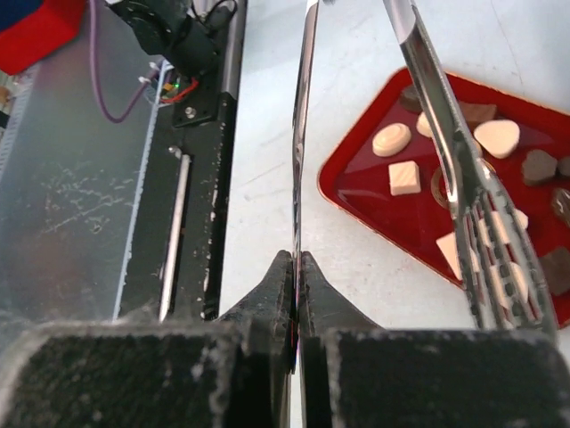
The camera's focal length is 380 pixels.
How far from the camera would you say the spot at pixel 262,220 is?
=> Close to 41.6 centimeters.
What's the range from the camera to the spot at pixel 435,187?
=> Roughly 34.3 centimeters.
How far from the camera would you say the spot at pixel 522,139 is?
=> 32.5 centimeters.
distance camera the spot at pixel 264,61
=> I'd say 50.3 centimeters.
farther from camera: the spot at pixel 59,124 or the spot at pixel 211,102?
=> The farther one is the spot at pixel 59,124.
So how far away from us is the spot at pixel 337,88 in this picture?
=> I'd say 43.5 centimeters.
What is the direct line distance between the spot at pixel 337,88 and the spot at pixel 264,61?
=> It's about 12.4 centimeters.
